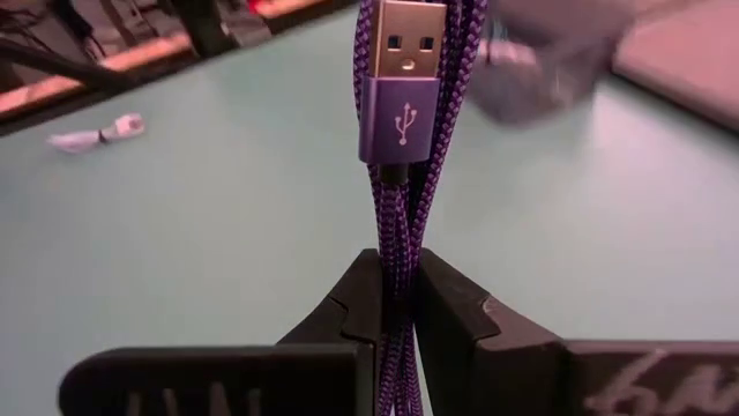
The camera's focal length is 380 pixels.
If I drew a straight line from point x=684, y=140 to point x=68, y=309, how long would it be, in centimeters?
Approx. 58.1 cm.
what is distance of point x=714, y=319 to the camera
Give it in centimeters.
Approx. 23.8 cm.
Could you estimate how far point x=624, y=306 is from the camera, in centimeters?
Approx. 25.3 cm.
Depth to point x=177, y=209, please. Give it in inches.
Approx. 15.4 in.
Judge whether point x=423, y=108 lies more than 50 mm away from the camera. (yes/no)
Yes.
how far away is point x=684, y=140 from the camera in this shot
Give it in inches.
Approx. 13.5 in.
